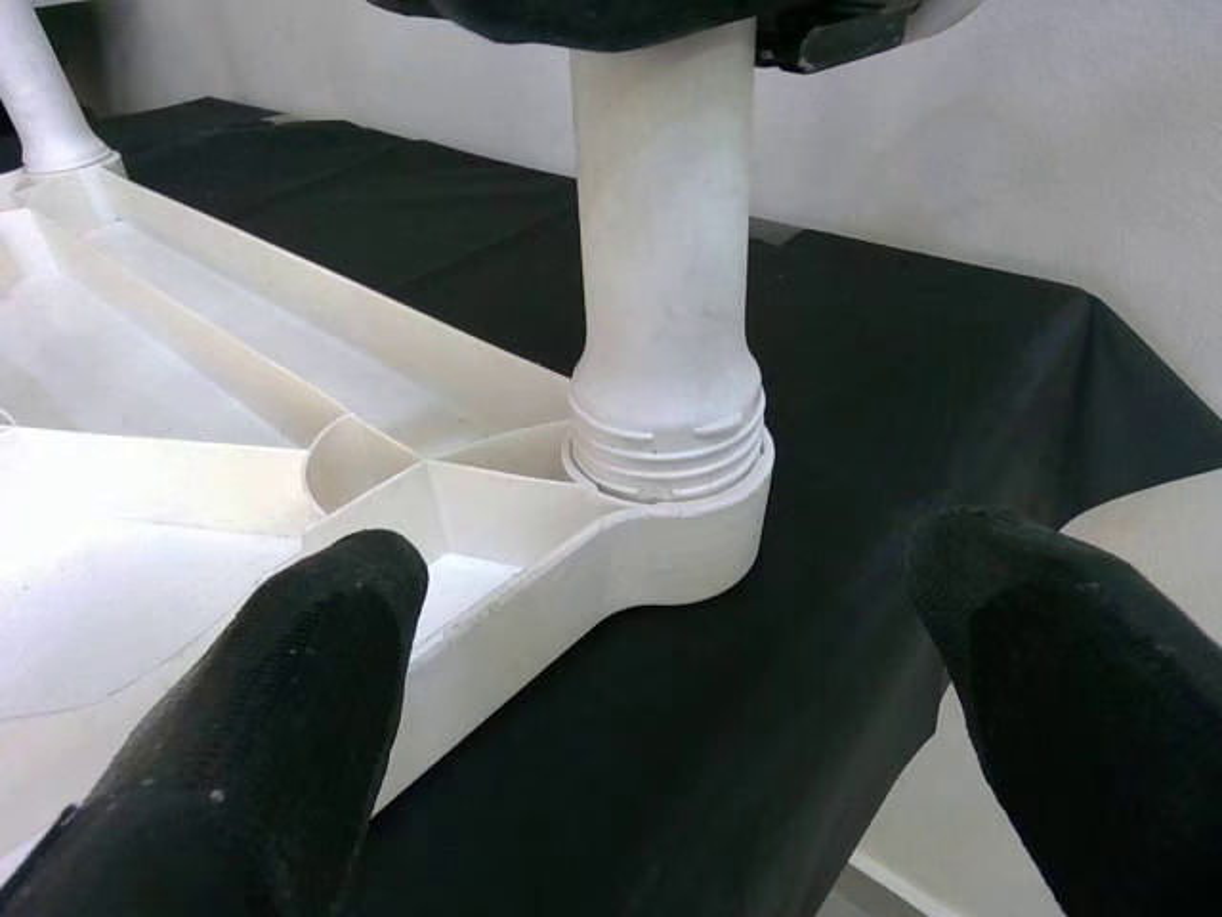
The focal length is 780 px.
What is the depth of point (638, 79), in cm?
15.2
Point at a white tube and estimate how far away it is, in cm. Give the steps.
Pixel: (669, 396)
Edge pixels: (583, 261), (745, 261)
Span in the image = 745 - 583 = 162 px
Physical span ~ 3.9 cm
Depth = focal length * physical span / span in the image = 780 * 3.9 / 162 = 18.8 cm
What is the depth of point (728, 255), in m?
0.179
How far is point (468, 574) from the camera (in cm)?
21.7
